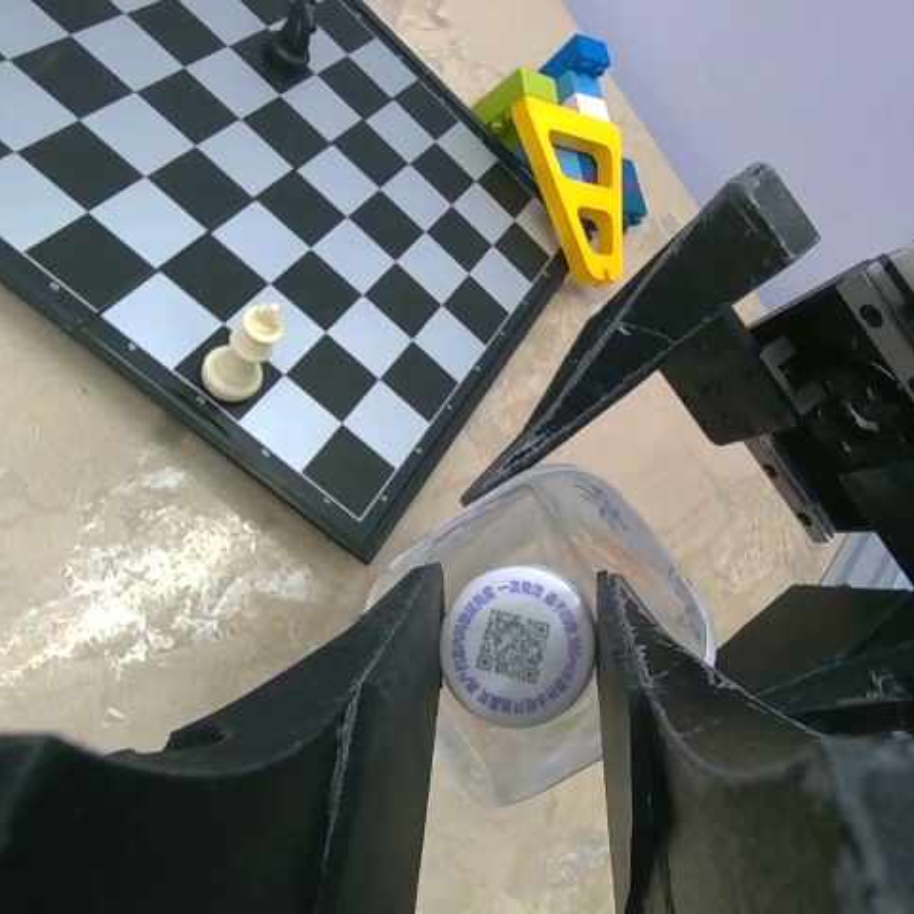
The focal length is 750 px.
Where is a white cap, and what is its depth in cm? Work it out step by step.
Position in the image: (518, 646)
Opposite edges: (518, 566), (518, 728)
Span in pixels = 728 - 566 = 162 px
True span ≈ 3.0 cm
Depth = focal length × true span / span in pixels = 750 × 3.0 / 162 = 13.9 cm
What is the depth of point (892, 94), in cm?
59.9
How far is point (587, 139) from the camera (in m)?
0.53
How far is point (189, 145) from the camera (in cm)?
36.9
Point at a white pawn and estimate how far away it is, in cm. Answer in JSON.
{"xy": [231, 372], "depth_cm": 32.3}
